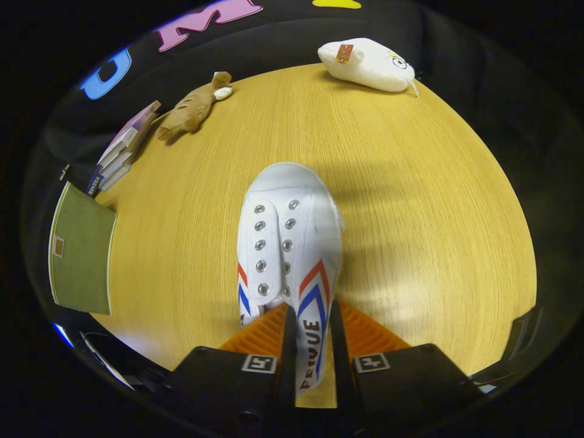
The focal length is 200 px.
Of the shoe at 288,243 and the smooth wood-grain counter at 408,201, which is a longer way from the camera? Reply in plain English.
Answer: The smooth wood-grain counter lies farther out.
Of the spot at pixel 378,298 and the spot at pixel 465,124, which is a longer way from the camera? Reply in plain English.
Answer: The spot at pixel 465,124 lies farther out.
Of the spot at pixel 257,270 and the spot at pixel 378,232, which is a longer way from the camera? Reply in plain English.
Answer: The spot at pixel 378,232 lies farther out.
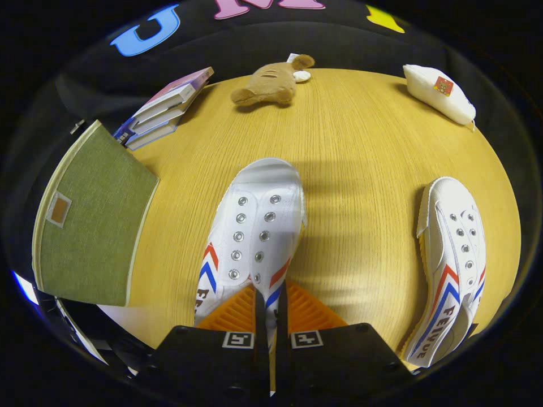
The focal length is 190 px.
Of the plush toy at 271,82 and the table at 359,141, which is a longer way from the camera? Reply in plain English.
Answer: The plush toy lies farther out.
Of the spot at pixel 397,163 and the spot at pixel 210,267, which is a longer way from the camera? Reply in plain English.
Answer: The spot at pixel 397,163 lies farther out.
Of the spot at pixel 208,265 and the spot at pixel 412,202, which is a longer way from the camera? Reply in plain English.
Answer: The spot at pixel 412,202 lies farther out.
